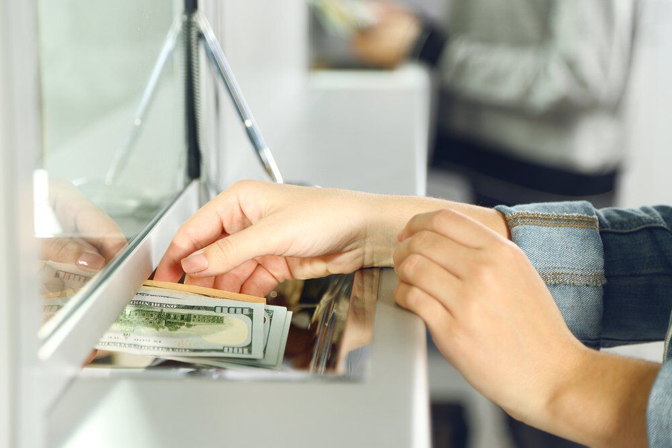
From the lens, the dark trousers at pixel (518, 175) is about 2018 mm away.
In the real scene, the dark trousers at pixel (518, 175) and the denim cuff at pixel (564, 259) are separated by 1159 mm, point to point.
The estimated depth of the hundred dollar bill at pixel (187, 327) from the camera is 798 mm.
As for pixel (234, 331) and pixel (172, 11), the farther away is pixel (172, 11).
